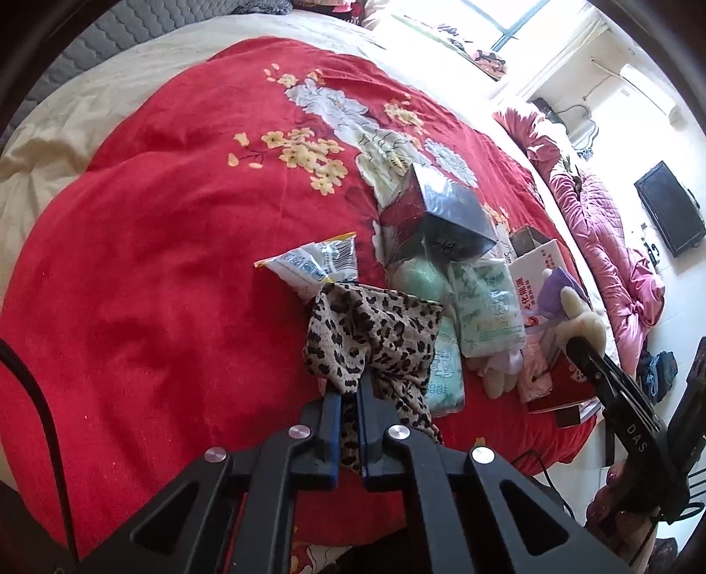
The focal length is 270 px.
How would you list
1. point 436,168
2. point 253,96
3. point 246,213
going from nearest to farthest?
1. point 246,213
2. point 253,96
3. point 436,168

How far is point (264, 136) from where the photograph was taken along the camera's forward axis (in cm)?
21.4

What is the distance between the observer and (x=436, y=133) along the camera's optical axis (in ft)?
1.368

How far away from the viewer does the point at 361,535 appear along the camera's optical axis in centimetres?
13.9

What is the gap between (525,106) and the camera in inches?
29.72

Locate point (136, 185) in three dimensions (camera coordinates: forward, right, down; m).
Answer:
(0.135, -0.156, -0.090)

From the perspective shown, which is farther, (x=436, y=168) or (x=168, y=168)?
(x=436, y=168)

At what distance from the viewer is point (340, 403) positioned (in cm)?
9.6

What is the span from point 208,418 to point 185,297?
0.069 metres

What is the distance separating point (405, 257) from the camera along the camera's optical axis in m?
0.210

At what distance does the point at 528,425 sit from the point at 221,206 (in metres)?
0.352

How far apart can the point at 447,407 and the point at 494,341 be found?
64 millimetres

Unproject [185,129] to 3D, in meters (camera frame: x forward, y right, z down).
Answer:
(0.179, -0.157, -0.171)

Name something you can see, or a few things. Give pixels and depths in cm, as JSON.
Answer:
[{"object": "crinkled snack packet", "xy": [313, 261], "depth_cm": 15.5}, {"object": "dark box", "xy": [446, 212], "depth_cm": 19.0}, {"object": "red flowered blanket", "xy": [155, 265], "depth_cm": 13.2}, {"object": "leopard-print cloth", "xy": [375, 336], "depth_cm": 11.8}]

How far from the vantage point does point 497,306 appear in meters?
0.185

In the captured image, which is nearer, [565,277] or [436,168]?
[565,277]

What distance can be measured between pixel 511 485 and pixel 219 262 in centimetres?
17.6

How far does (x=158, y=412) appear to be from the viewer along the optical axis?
0.349 ft
